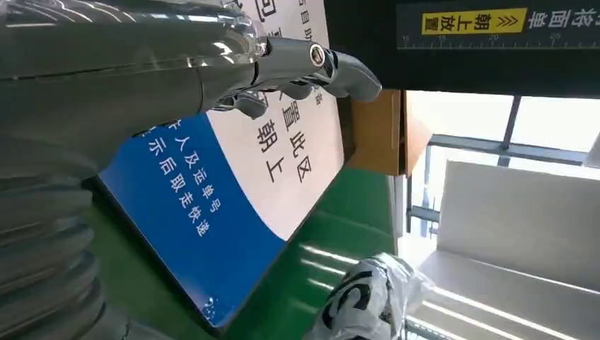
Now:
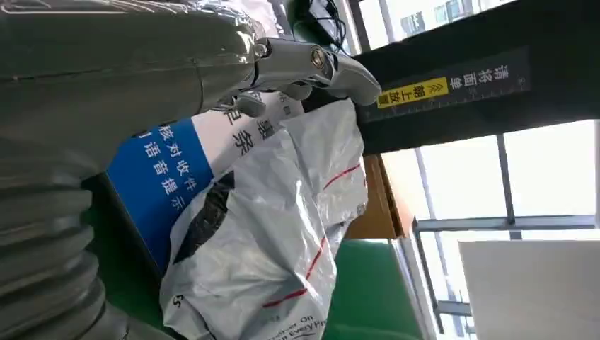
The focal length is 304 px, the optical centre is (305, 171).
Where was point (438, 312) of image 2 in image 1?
[410, 214]
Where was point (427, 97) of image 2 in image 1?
[490, 32]
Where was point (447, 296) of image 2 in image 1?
[421, 203]
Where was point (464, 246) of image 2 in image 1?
[451, 166]
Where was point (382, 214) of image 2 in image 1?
[390, 149]
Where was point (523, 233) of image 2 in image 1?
[512, 160]
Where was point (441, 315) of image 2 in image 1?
[412, 217]
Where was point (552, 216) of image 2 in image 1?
[546, 148]
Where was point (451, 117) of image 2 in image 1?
[510, 65]
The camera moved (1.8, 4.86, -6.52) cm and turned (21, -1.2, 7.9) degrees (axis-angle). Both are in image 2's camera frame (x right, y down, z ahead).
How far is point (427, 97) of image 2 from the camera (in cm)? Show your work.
Match in image 1: (490, 32)
Lens distortion: small
Corrected for the turn = (490, 32) rotated by (-21, 1.2, -7.9) degrees = (468, 129)
Disparity in x = 468 - 427 = 41 px
Pixels from centre = 468 - 305 = 163 px
Depth = (focal length * move right - pixels from centre * move ahead) / disparity = (304 * 1.8 - 163 * (-6.52)) / 41 = (547.2 - (-1062.76)) / 41 = 1609.96 / 41 = 39.3 cm
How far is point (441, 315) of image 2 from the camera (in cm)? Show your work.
Match in image 1: (412, 217)
Lens distortion: small
Corrected for the turn = (412, 217) rotated by (-21, 1.2, -7.9) degrees = (448, 325)
Disparity in y = 325 - 315 = 10 px
Pixels from centre = 325 - 171 = 154 px
Depth = (focal length * move down - pixels from centre * move ahead) / disparity = (304 * 4.86 - 154 * (-6.52)) / 10 = (1477.44 - (-1004.08)) / 10 = 2481.52 / 10 = 248.2 cm
